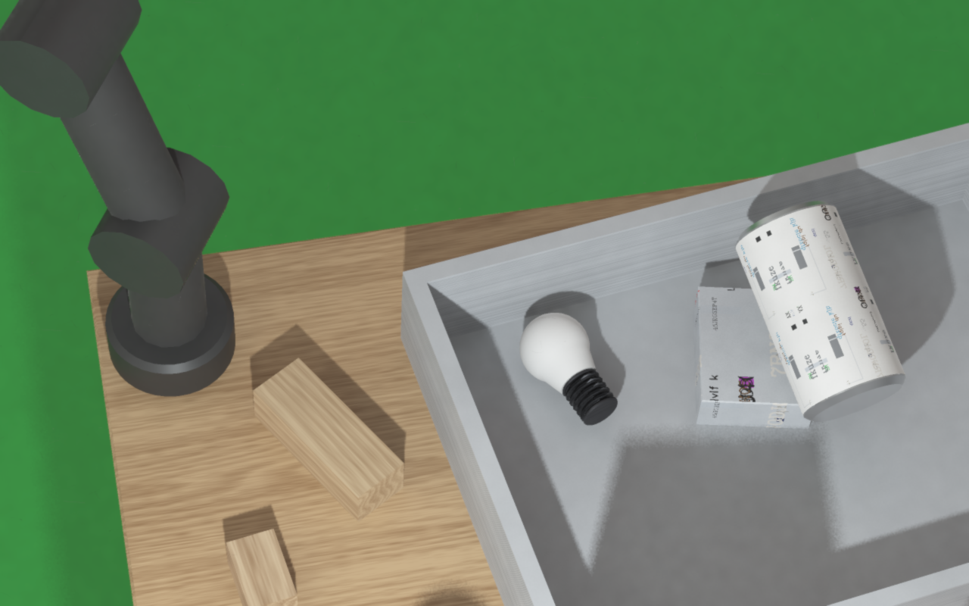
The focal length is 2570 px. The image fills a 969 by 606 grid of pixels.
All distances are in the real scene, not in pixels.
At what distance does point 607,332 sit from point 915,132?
1248 mm

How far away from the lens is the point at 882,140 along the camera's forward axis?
110.11 inches

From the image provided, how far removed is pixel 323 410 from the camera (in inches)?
61.58

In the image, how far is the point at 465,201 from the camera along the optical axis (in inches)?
107.39

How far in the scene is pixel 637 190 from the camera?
2.746 metres

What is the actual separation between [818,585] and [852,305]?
0.556 feet

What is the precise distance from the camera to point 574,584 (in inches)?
60.58

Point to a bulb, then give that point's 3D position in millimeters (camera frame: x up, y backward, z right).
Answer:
(566, 364), at (-38, -1581, 50)

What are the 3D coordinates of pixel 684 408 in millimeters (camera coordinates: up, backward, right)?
(-66, -1609, 125)

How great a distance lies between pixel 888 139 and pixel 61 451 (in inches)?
37.50

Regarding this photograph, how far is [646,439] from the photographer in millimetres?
1596

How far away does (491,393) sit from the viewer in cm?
160.9

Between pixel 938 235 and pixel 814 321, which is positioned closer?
pixel 814 321

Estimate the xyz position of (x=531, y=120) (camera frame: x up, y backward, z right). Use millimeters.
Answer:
(198, -2790, 51)

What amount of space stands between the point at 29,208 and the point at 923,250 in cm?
127.2

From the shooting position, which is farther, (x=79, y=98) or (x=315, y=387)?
(x=315, y=387)

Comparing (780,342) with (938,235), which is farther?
(938,235)

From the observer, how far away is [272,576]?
1.507m

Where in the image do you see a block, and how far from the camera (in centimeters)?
[328, 439], 155.3 centimeters
